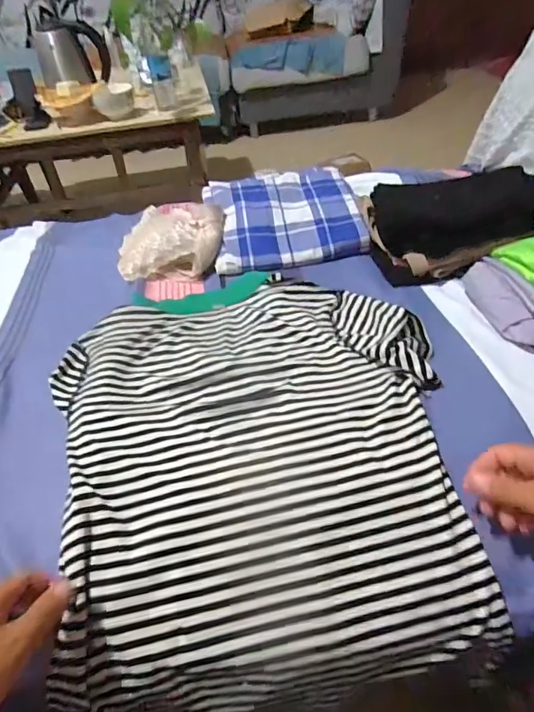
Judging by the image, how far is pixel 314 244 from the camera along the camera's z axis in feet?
2.497

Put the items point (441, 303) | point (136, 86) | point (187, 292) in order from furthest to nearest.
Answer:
point (136, 86), point (187, 292), point (441, 303)

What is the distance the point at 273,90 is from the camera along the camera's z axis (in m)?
2.543

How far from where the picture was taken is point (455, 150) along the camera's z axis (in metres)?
1.919

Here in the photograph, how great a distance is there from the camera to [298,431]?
49.9cm

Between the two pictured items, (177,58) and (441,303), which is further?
(177,58)

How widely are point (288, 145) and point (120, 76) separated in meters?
1.123

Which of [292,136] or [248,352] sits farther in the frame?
[292,136]

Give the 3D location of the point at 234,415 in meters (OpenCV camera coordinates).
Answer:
(-0.039, 0.071, 0.519)

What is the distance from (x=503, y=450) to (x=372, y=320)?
0.859ft

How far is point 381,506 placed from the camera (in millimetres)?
460

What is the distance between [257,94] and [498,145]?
1945 mm

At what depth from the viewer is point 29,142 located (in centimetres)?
133.5

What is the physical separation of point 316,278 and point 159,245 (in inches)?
10.73

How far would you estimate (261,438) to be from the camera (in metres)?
0.495

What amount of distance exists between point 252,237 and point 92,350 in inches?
13.21

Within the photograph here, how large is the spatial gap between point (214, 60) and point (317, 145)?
0.690 meters

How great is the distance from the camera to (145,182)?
4.932 ft

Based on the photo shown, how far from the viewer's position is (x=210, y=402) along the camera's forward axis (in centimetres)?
53.7

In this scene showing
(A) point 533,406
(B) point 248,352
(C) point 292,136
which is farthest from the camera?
(C) point 292,136

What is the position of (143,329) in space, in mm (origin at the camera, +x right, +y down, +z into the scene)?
(-180, -39, 637)

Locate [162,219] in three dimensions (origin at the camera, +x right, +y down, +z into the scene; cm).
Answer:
(-19.0, -24.8, 79.4)
